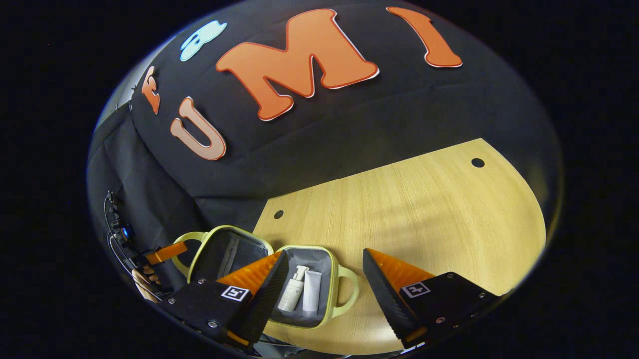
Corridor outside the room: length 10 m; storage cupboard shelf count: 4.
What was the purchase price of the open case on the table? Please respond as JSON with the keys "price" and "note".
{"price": null, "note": "The price cannot be determined from the photo."}

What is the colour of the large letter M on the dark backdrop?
Orange

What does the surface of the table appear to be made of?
Wood or wood laminate

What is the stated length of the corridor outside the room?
The stated length of the corridor is 10 m.

Compare the spot at x=339, y=303 with the wooden table at x=425, y=209: which one is closer to the camera? Return JSON.
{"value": "spot at x=339, y=303"}

Please compute the straight-line distance between the wooden table at x=425, y=209 and the white tube at x=312, y=296. (Unit: centimeters) Return JSON.
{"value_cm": 41.1}

How far does the pale yellow-green suitcase at x=333, y=304 lie from the point of view of this shot (centimeters)? Return JSON.
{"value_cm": 27.2}

How far into the scene is the spot at x=336, y=164, counting from the camera (centimeters)? Return JSON.
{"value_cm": 59.2}

